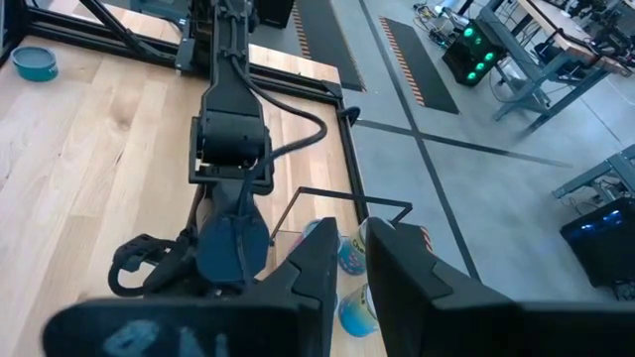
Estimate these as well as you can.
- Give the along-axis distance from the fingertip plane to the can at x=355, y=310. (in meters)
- It's 0.284 meters.
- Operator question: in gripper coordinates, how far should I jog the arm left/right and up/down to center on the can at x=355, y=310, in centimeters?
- You'd move 4.7 centimeters right and 30.1 centimeters down.
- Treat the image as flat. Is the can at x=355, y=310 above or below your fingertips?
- The can at x=355, y=310 appears below the fingertips in the image.
